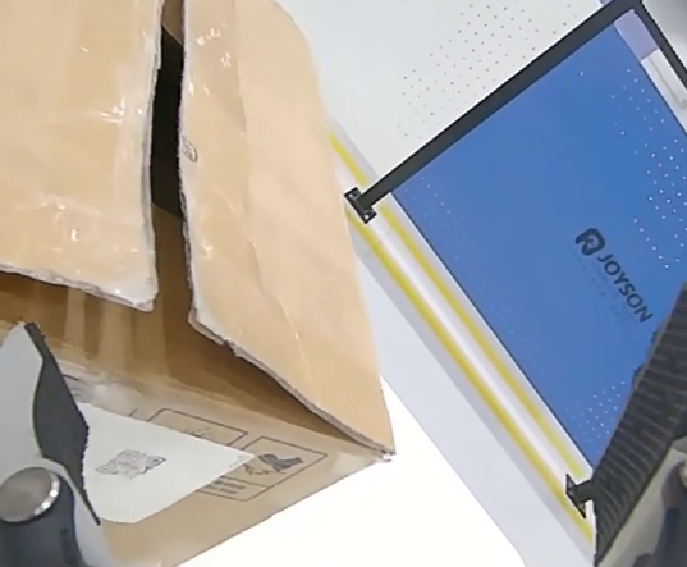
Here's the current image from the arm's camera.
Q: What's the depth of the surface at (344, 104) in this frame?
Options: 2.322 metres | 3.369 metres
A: 2.322 metres
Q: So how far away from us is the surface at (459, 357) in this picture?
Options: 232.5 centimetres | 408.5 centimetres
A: 232.5 centimetres
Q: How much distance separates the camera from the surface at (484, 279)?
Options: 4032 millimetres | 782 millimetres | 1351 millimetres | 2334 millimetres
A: 2334 millimetres
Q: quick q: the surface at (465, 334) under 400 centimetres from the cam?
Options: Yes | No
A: Yes
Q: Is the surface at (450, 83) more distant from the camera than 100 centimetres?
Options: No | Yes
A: Yes
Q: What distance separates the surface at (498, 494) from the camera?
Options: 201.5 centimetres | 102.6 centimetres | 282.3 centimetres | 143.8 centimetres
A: 201.5 centimetres
